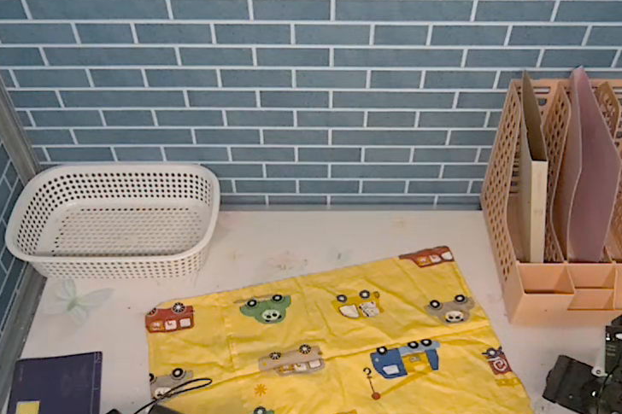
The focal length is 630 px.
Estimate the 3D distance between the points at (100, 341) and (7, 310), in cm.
21.6
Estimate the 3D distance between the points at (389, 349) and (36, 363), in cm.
57.0
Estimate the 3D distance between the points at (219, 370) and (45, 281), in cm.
37.6
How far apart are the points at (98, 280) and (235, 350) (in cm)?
28.7
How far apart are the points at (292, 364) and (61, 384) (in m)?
0.36
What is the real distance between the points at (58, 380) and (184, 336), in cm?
20.4
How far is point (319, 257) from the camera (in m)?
1.16
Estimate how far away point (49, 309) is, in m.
1.08
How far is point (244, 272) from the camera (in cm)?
112.7
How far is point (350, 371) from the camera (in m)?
1.00
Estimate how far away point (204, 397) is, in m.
0.96
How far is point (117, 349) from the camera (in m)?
1.02
